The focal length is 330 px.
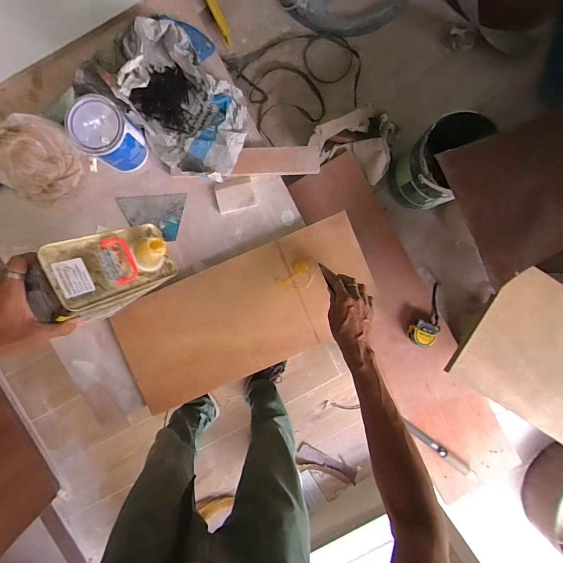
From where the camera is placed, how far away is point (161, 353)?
2.355 feet

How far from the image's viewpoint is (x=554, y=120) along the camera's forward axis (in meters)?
0.67

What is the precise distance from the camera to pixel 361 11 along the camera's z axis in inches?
33.92

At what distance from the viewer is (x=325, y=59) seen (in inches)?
34.58

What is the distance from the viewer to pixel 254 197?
0.70m

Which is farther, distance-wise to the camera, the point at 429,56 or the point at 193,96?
the point at 429,56

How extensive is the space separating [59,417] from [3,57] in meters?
1.18

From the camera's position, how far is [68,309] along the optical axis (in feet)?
1.30

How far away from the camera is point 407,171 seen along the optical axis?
2.610 feet

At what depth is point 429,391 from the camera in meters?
0.94

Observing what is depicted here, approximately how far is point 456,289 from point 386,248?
349mm

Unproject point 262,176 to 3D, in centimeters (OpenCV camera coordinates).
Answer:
(-4.0, -22.5, 70.8)

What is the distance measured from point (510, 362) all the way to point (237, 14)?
3.532 feet

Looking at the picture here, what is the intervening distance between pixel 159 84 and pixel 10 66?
1.121ft

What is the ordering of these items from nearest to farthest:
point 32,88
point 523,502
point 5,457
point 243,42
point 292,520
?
point 292,520 < point 32,88 < point 243,42 < point 5,457 < point 523,502

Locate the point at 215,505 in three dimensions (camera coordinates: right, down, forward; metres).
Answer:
(-0.264, 0.901, 1.324)

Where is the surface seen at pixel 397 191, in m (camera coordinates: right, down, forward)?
(0.313, -0.244, 0.890)

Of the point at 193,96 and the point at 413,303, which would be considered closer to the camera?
the point at 193,96

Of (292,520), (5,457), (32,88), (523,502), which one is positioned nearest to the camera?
(292,520)

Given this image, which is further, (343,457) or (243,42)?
(343,457)

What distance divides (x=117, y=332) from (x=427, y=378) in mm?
810

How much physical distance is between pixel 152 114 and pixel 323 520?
1.63 metres

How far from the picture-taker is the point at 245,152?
2.207 ft
